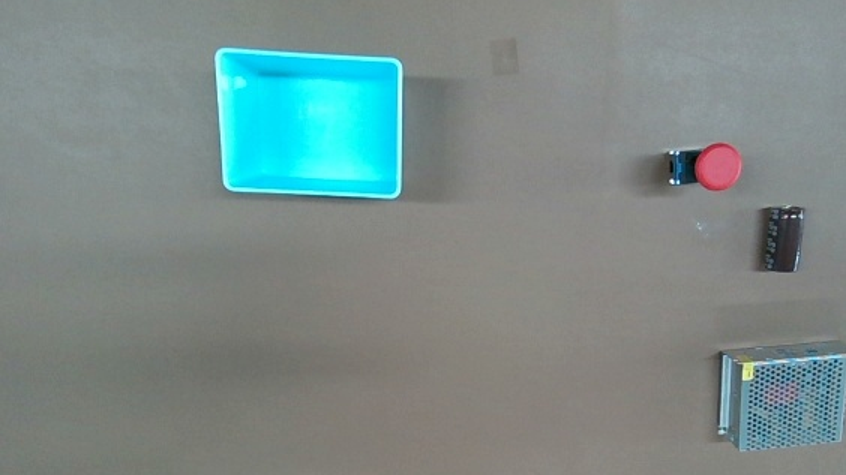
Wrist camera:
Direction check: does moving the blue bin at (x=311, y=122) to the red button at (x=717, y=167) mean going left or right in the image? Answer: right
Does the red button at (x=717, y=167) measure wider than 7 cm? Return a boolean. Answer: false
